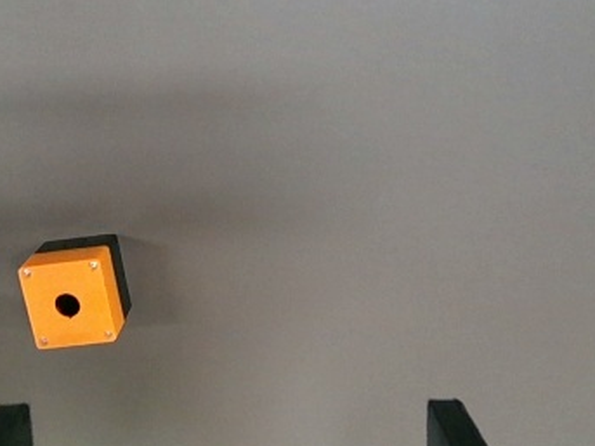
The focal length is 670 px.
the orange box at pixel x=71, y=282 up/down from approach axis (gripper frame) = 8.6 cm down
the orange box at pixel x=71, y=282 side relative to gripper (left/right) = left
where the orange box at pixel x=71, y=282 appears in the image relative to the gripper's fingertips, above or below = above
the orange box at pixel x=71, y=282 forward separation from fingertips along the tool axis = 40.6 cm
